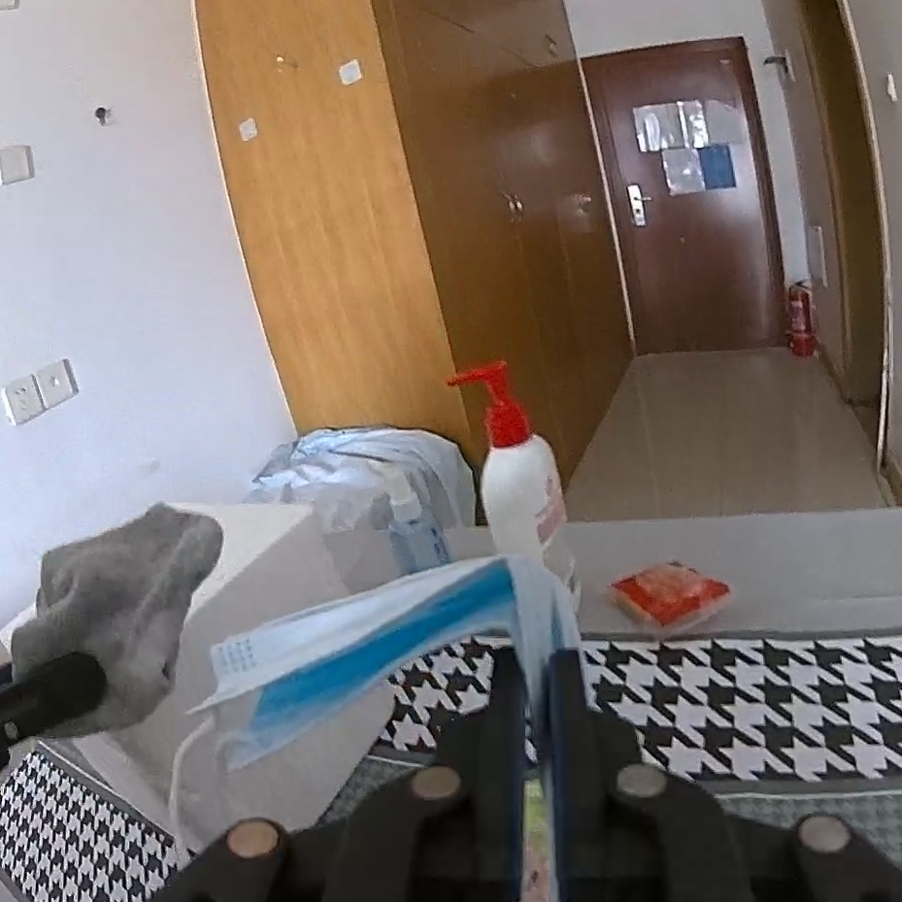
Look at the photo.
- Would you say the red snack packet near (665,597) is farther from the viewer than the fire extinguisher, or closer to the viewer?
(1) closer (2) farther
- (1) closer
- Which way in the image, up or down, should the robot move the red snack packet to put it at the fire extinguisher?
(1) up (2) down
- (1) up
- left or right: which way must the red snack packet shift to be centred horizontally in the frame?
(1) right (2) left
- (2) left
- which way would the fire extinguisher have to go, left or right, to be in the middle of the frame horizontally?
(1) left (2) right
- (1) left
